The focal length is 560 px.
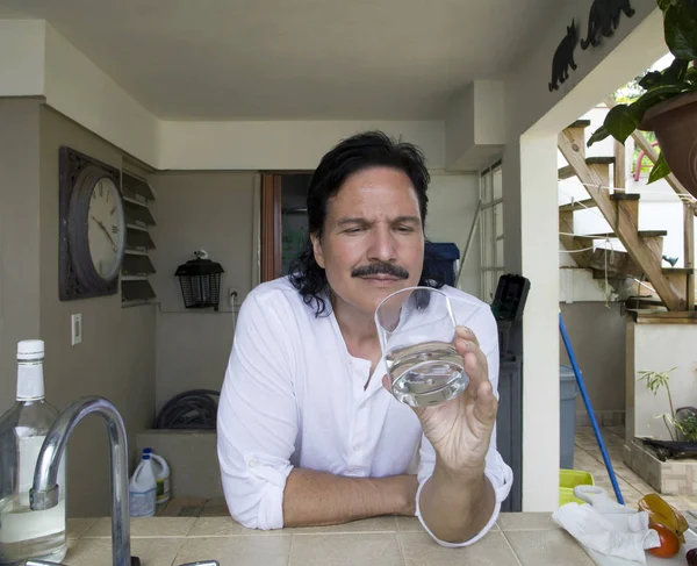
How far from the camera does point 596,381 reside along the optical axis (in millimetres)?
4707

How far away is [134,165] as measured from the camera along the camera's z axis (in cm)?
341

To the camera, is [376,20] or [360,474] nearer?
[360,474]

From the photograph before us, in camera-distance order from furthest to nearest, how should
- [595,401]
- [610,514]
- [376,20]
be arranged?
[595,401] → [376,20] → [610,514]

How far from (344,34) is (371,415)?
1.73 metres

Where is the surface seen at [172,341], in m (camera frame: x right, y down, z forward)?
(-1.18, 0.39, 3.77)

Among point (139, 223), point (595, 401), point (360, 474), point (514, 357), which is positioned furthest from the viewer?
point (595, 401)

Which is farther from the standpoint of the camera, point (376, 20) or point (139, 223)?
point (139, 223)

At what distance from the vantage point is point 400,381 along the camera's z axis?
0.74 m

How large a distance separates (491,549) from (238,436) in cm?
53

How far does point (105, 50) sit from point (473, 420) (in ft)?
7.91

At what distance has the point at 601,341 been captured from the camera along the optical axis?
4.74 metres

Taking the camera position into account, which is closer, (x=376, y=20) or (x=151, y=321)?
(x=376, y=20)

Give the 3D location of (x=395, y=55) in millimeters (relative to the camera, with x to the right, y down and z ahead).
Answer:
(214, -1034, 2545)

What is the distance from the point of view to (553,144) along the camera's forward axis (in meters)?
2.70

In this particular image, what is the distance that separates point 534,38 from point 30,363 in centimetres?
234

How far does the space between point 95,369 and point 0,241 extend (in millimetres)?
839

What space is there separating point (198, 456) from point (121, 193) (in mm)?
1620

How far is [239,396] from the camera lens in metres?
1.17

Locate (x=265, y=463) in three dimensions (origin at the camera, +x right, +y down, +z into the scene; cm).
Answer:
(-17, 36, 112)

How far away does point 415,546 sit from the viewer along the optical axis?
0.90 metres

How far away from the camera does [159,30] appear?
2270 mm

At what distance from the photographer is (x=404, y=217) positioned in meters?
1.12
